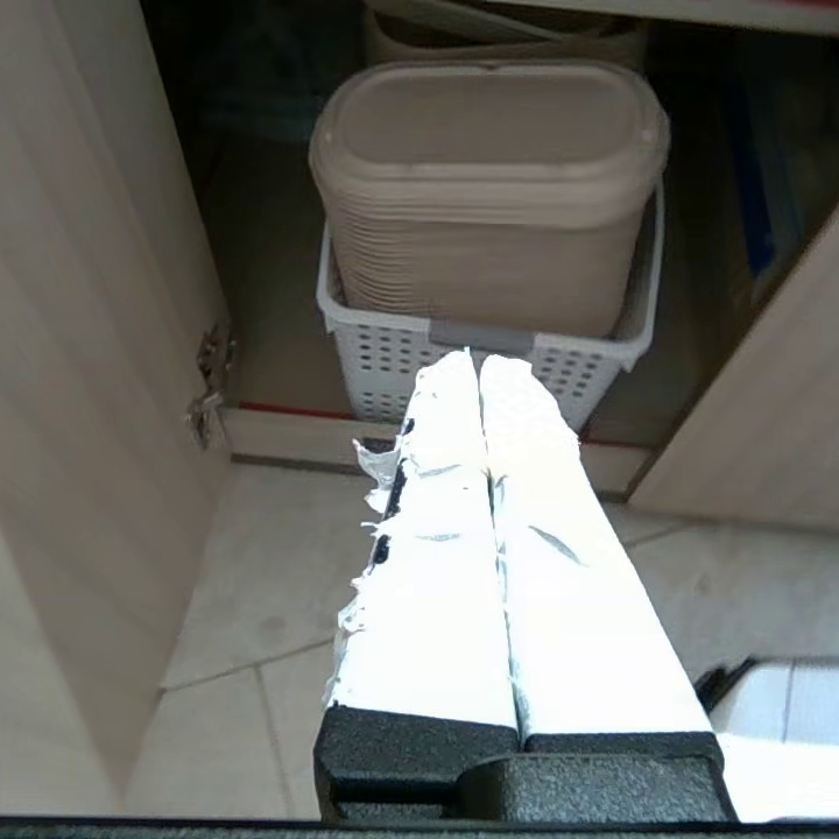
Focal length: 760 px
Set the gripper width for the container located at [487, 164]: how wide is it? ~22.6cm
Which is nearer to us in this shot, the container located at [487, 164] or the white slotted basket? the container
